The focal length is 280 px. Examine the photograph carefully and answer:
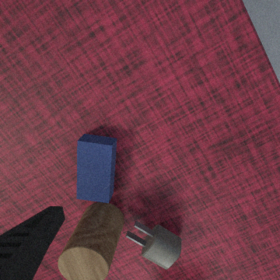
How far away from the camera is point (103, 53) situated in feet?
0.657

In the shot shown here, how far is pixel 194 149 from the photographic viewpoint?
21.6 cm

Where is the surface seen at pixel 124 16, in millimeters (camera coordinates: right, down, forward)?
(-9, -81, 189)

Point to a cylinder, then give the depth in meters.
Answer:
(92, 243), 0.200 meters

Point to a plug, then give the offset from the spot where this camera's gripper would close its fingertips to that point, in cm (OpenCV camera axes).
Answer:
[158, 244], offset (-0.1, 5.4, 10.9)

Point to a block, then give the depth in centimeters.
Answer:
(95, 167), 21.7 centimeters

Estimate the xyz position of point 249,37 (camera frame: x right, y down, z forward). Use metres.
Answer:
(0.073, -0.069, 0.181)

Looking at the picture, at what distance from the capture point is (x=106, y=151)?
0.691ft

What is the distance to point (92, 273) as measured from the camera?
203 mm

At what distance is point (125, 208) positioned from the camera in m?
0.245

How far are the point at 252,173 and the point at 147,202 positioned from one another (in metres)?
0.091

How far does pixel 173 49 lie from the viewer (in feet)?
0.629

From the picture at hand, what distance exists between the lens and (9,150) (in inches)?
9.45

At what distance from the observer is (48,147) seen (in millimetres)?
234
